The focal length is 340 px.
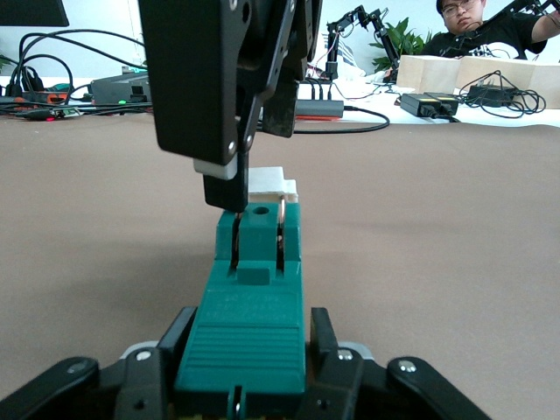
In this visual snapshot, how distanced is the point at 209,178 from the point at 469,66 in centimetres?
97.2

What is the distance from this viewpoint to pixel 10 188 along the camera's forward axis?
0.319 meters

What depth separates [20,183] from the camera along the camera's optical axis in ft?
1.085

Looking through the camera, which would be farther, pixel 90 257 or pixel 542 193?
pixel 542 193

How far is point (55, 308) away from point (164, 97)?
13.8cm

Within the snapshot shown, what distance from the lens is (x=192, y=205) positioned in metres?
0.292

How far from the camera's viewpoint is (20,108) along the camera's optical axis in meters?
0.607

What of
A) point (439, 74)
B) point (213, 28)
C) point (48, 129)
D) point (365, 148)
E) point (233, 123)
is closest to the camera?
point (213, 28)

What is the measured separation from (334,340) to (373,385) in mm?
23

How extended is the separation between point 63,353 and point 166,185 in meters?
0.199

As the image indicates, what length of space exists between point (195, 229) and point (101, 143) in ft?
0.939

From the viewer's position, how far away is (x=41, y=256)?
0.222 m

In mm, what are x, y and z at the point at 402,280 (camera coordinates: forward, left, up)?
(204, -73, -40)

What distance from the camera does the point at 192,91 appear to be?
0.110 m

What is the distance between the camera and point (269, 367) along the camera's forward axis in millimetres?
115

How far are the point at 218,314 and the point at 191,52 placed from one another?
0.311 feet

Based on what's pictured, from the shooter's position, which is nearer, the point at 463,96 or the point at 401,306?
the point at 401,306

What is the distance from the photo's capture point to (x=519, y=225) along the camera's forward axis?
0.872 feet

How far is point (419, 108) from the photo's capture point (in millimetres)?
663

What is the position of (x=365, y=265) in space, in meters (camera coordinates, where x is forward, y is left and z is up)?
(0.217, -0.053, -0.033)

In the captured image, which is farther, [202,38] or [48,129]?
[48,129]

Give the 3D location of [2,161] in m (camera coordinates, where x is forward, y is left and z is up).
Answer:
(0.387, 0.322, 0.060)

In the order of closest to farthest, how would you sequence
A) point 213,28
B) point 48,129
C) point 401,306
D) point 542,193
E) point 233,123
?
1. point 213,28
2. point 233,123
3. point 401,306
4. point 542,193
5. point 48,129
